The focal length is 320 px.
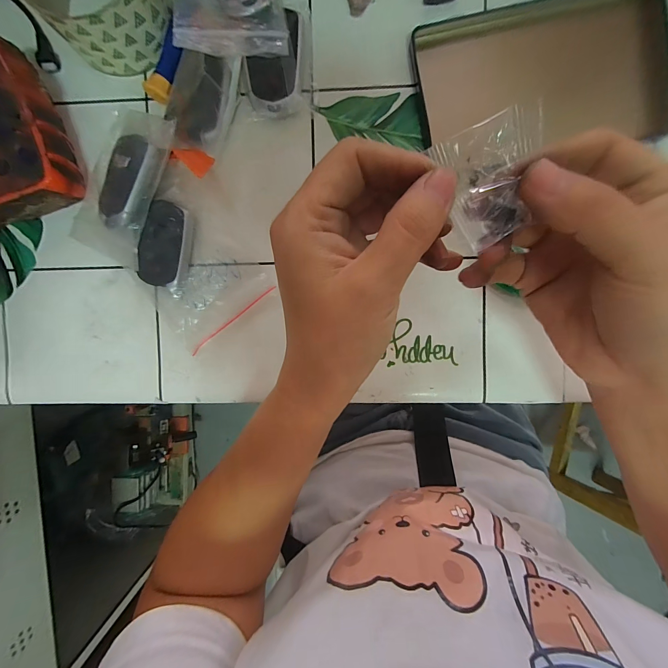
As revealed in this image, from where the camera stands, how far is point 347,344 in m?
0.125

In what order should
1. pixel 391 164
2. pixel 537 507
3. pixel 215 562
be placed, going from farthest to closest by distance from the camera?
pixel 537 507
pixel 215 562
pixel 391 164

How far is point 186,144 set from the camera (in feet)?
0.683

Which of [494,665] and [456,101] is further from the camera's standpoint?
[456,101]

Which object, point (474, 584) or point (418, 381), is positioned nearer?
point (474, 584)

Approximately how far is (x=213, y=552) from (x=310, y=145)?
0.279 m

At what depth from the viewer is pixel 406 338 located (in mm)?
231

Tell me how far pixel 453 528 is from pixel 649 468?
11.8 centimetres

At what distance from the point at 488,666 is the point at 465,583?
3.2 cm

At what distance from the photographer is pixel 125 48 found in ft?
0.679

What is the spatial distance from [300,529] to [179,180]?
0.326 m

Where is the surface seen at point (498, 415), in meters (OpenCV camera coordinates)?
(0.186, 0.092, 0.357)

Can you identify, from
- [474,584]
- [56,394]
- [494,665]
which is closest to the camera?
[494,665]

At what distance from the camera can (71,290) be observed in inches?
9.33

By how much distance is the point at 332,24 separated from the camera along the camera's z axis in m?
0.220

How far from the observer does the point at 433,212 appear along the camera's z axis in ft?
0.372

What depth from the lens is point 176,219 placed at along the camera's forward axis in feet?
0.717

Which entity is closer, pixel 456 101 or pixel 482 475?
pixel 456 101

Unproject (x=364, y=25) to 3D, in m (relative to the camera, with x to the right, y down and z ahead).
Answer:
(0.022, -0.215, 0.220)

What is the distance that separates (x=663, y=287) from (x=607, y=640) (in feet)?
0.546

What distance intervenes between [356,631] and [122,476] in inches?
33.97

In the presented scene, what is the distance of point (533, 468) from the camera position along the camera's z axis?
1.112 feet

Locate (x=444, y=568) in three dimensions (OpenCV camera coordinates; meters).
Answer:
(0.063, 0.132, 0.179)
